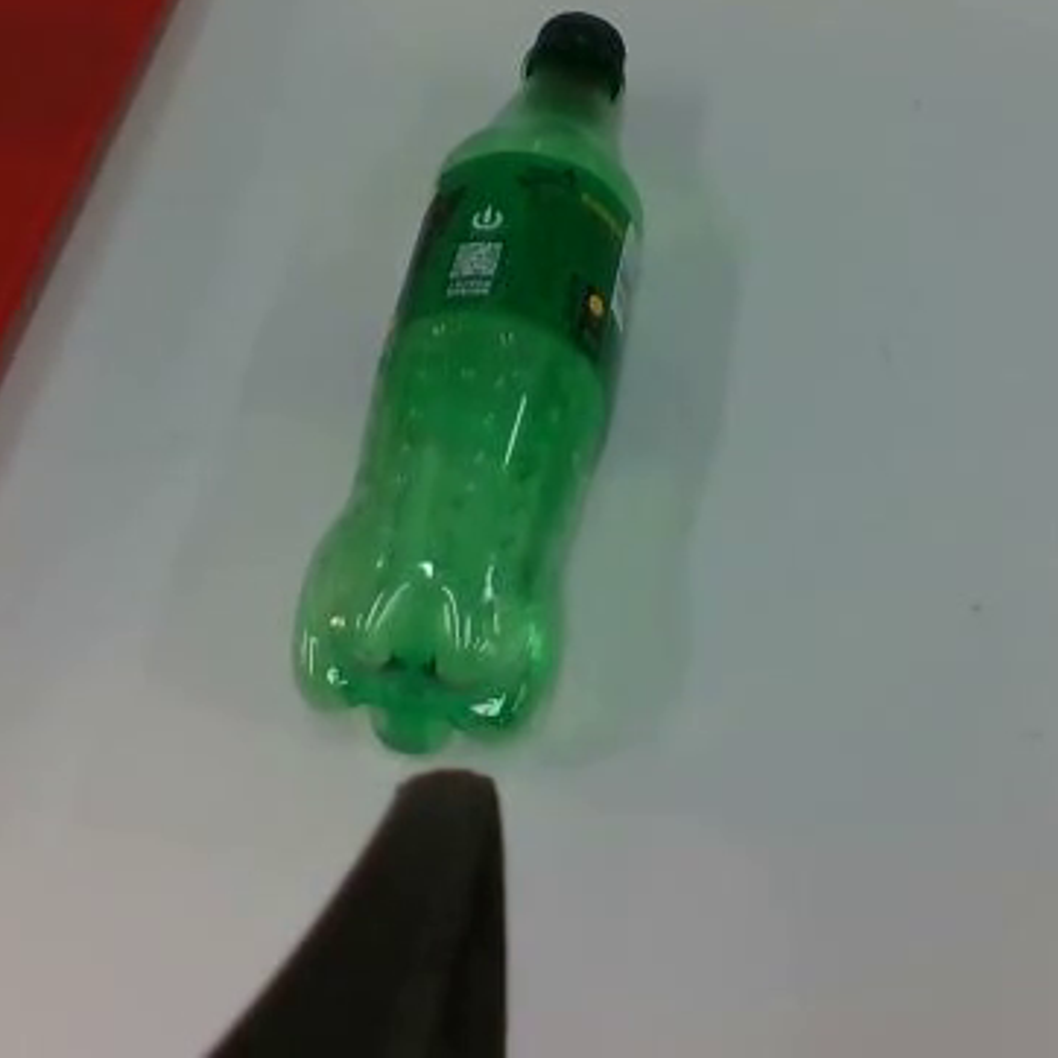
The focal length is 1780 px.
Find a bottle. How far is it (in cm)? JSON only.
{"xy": [428, 621], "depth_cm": 40.9}
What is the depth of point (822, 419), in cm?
50.3
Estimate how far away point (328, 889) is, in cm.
41.4
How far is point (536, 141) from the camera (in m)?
0.490
